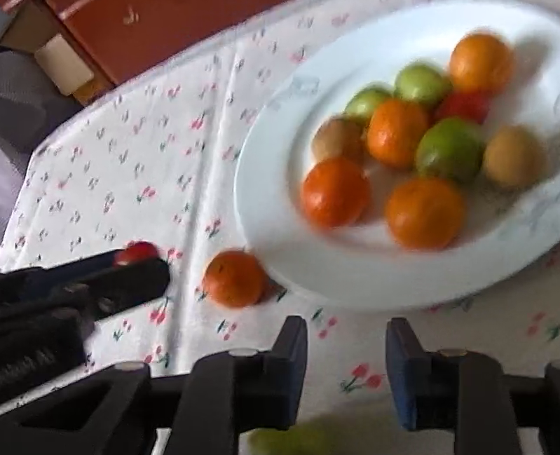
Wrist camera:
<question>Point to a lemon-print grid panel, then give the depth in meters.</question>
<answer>I don't see the lemon-print grid panel anywhere in the frame.</answer>
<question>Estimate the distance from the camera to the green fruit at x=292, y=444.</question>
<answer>The depth is 0.178 m.</answer>
